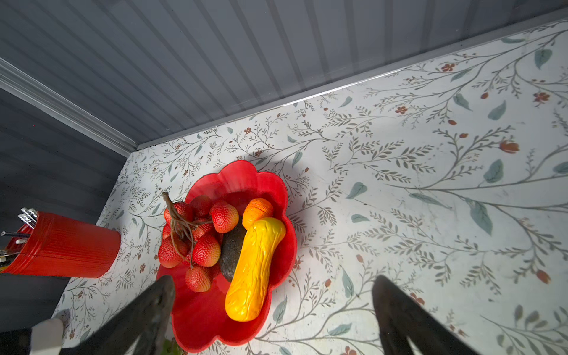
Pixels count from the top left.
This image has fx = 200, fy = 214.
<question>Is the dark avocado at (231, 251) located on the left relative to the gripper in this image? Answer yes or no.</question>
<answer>Yes.</answer>
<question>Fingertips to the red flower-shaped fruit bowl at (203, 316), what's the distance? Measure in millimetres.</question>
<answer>260</answer>
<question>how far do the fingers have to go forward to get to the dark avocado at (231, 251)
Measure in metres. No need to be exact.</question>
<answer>0.14</answer>
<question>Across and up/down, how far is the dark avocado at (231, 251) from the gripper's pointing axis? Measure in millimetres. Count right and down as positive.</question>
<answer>(-57, 132)</answer>
